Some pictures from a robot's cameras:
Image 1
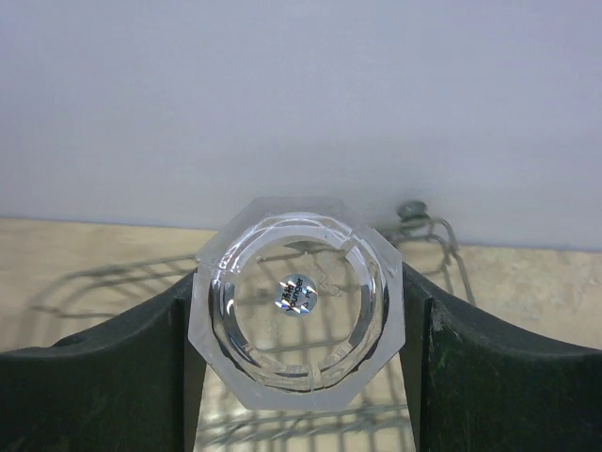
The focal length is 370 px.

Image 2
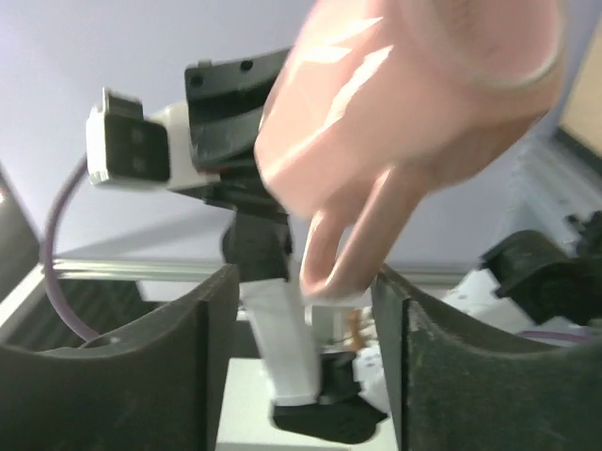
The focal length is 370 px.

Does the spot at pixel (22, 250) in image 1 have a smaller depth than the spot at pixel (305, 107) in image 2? nope
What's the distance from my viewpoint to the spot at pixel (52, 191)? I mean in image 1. 486 millimetres
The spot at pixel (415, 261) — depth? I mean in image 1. 427 millimetres
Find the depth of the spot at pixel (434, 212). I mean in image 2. 677 millimetres
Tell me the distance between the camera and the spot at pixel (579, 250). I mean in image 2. 445 millimetres
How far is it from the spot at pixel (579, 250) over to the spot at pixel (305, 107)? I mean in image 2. 470 millimetres
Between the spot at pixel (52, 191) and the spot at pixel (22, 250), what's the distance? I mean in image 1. 133 millimetres
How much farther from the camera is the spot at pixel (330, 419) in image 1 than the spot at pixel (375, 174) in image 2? 256 millimetres
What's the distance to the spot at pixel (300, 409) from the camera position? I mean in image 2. 428 millimetres
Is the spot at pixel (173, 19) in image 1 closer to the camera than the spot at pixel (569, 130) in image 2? yep
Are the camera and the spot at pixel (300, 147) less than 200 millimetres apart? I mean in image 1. nope
